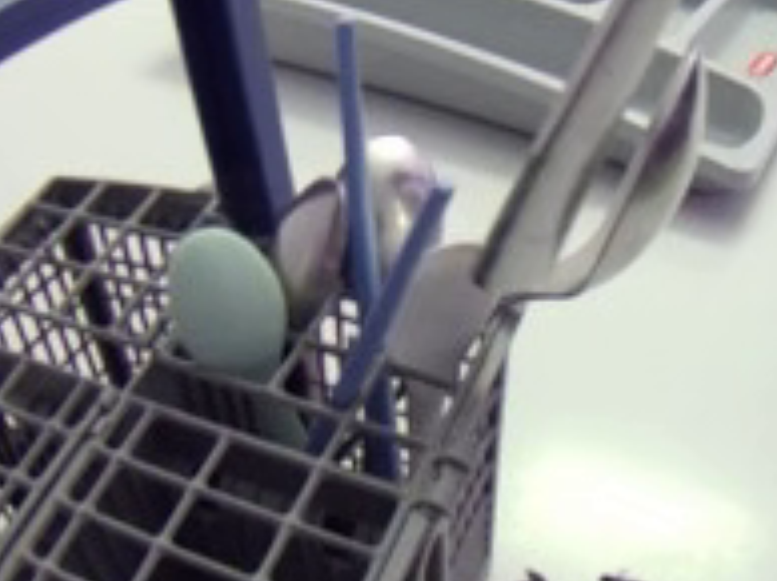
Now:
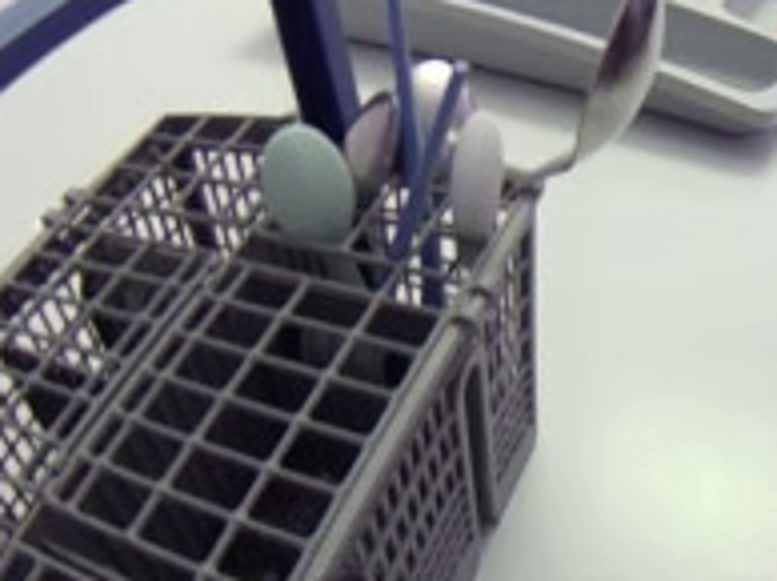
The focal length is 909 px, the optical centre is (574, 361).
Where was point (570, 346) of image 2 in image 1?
[526, 449]
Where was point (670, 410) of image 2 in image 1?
[642, 530]
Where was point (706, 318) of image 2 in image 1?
[679, 416]
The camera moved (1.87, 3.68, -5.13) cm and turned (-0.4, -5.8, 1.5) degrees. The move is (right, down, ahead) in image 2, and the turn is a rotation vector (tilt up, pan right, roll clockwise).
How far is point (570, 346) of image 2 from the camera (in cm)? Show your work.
Match in image 1: (526, 449)
Lens distortion: small
Corrected for the turn = (526, 449) rotated by (0.4, 5.8, -1.5) degrees = (620, 443)
Shift in y = 443 - 346 = 97 px
Pixels from centre = 443 - 361 = 82 px
Depth = (focal length * move down - pixels from centre * move ahead) / shift = (909 * 3.68 - 82 * (-5.13)) / 97 = (3345.12 - (-420.66)) / 97 = 3765.78 / 97 = 38.8 cm
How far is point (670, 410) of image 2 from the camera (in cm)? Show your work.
Match in image 1: (642, 530)
Lens distortion: small
Corrected for the turn = (642, 530) rotated by (0.4, 5.8, -1.5) degrees = (740, 523)
Shift in y = 523 - 410 = 113 px
Pixels from centre = 523 - 361 = 162 px
Depth = (focal length * move down - pixels from centre * move ahead) / shift = (909 * 3.68 - 162 * (-5.13)) / 113 = (3345.12 - (-831.06)) / 113 = 4176.18 / 113 = 37.0 cm
